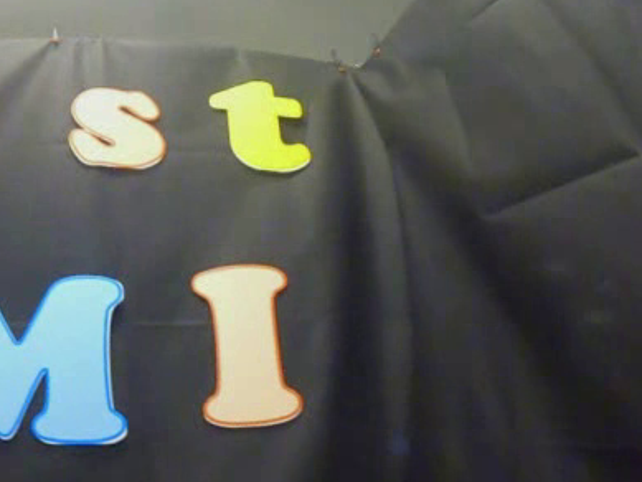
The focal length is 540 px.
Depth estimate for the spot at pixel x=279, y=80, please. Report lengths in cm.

Roughly 122.3 centimetres.

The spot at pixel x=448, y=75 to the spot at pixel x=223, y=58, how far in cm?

Roughly 51.4 centimetres.

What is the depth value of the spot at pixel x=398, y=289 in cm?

Roughly 98.3 centimetres.

